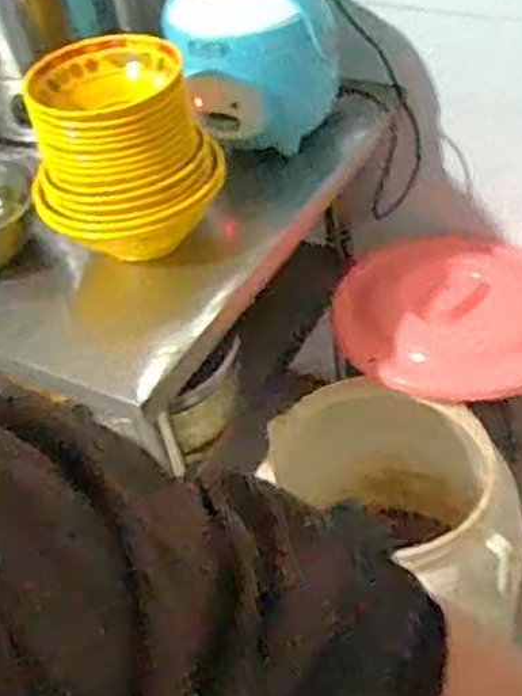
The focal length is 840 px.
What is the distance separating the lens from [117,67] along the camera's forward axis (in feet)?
3.336

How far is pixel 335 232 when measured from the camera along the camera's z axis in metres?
1.237

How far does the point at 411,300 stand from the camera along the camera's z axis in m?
1.227

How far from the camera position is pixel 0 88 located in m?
1.290

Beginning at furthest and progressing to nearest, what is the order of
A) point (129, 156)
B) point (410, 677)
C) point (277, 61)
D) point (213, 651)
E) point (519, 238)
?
point (519, 238) → point (277, 61) → point (129, 156) → point (410, 677) → point (213, 651)

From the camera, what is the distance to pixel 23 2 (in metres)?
1.452

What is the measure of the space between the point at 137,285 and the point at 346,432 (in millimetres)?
362

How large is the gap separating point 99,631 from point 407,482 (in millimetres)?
953

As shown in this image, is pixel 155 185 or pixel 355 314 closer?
pixel 155 185

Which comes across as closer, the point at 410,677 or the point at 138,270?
the point at 410,677

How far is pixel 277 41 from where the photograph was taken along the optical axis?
1036 millimetres

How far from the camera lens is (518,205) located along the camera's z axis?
1404 mm

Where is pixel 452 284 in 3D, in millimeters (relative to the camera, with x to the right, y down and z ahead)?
(289, -96, 1247)

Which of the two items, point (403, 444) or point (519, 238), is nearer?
point (403, 444)

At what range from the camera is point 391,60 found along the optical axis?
1.220m

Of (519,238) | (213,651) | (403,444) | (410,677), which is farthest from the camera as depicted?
(519,238)

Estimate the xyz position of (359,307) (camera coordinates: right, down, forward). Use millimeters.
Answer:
(148, -61, 1244)

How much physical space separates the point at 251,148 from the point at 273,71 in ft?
0.411

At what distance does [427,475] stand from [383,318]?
23.4cm

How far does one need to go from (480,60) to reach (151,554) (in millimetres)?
1130

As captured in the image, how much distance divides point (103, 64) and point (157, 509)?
2.710ft

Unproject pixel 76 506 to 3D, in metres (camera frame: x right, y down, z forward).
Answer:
(-0.060, 0.052, 0.286)

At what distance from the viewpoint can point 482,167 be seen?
54.01 inches
